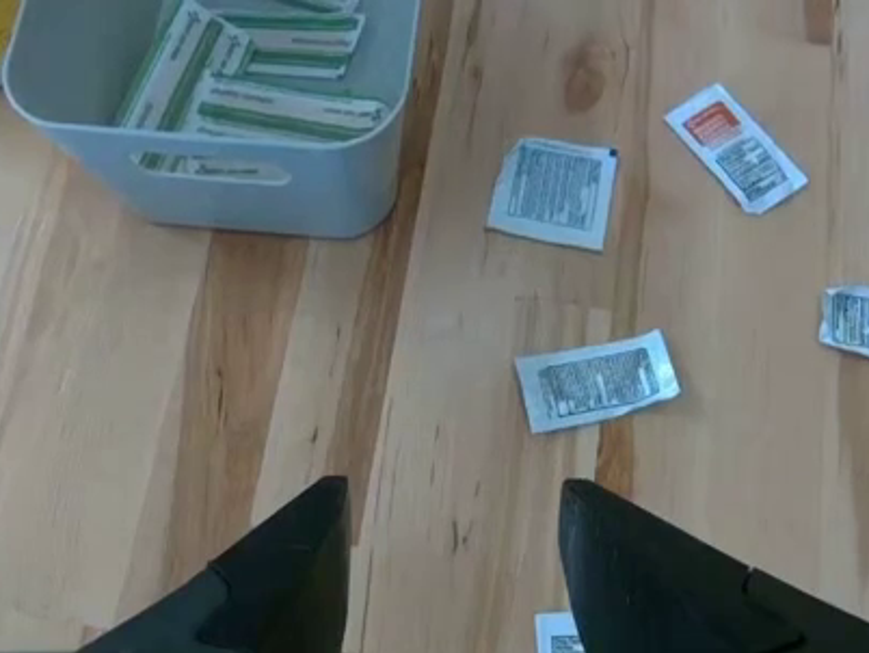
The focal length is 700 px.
**Question:** how much to nudge the hand left or right for the small white packet at 714,126
In mm, please. Positive means right.
**Answer:** +130

**Question:** How far away does the small white packet at 714,126 sit from the point where this was shot? In mm, please.
**Answer:** 313

